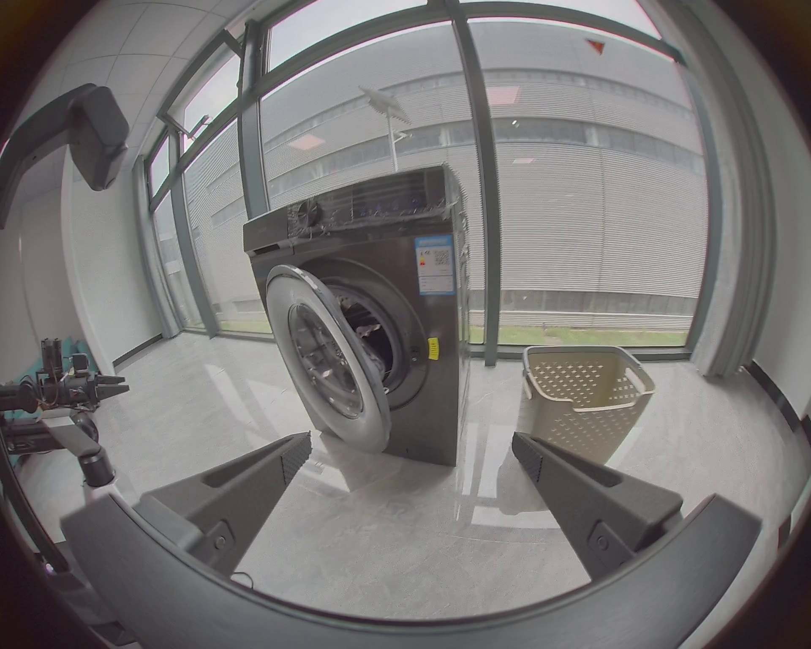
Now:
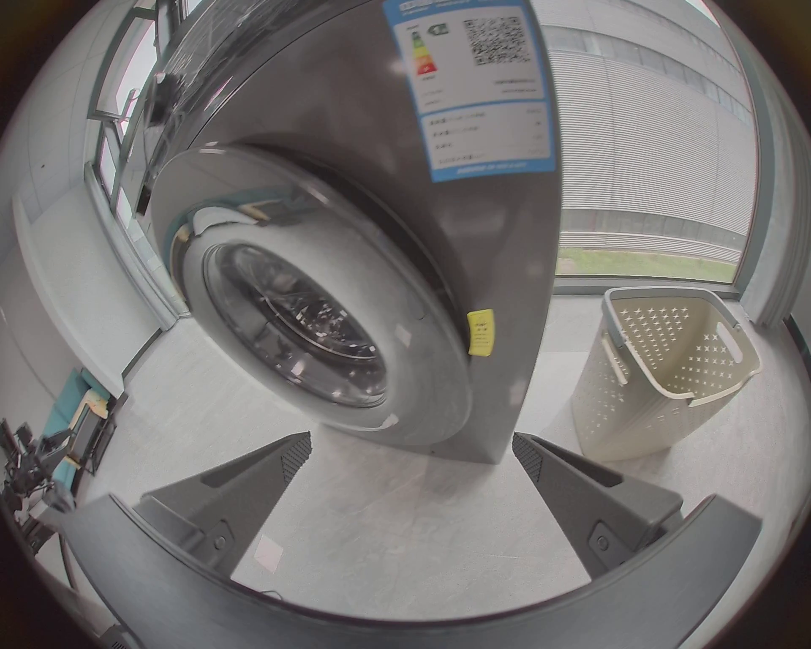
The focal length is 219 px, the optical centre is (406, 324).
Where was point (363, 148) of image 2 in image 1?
[399, 279]
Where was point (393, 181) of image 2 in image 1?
[407, 290]
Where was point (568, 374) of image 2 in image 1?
[516, 413]
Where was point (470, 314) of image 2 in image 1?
[429, 339]
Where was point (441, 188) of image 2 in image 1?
[421, 295]
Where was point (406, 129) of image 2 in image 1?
[413, 277]
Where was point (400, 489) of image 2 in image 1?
[379, 481]
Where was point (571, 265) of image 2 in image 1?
[529, 335]
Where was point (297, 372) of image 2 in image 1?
[327, 375]
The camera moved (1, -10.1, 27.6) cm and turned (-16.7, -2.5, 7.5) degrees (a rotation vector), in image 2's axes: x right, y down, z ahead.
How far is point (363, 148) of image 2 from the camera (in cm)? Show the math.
Match in image 1: (399, 279)
Lens distortion: too large to triangulate
Depth ≈ 10.8 cm
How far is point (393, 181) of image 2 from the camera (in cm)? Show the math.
Match in image 1: (407, 290)
Lens distortion: too large to triangulate
Depth ≈ 11.9 cm
